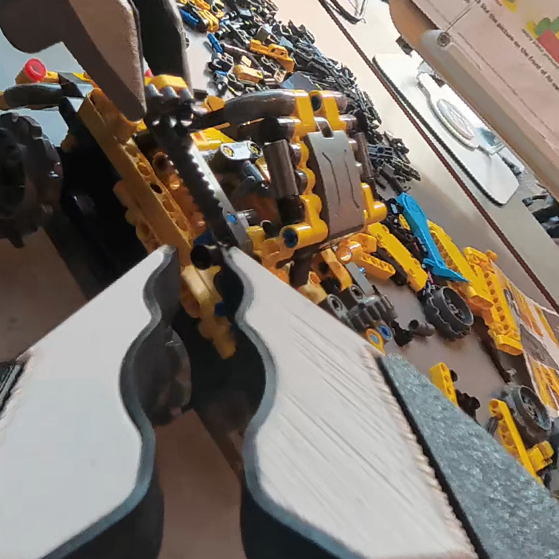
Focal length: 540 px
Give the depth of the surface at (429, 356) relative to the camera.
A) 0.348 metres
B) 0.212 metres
A
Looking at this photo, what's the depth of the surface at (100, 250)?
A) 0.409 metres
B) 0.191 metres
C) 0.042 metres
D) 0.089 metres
B
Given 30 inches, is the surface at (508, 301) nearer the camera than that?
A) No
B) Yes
B
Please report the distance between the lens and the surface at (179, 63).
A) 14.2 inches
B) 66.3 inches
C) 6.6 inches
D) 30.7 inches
C
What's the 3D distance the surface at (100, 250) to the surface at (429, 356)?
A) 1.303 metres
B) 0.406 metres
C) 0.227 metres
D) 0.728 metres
C
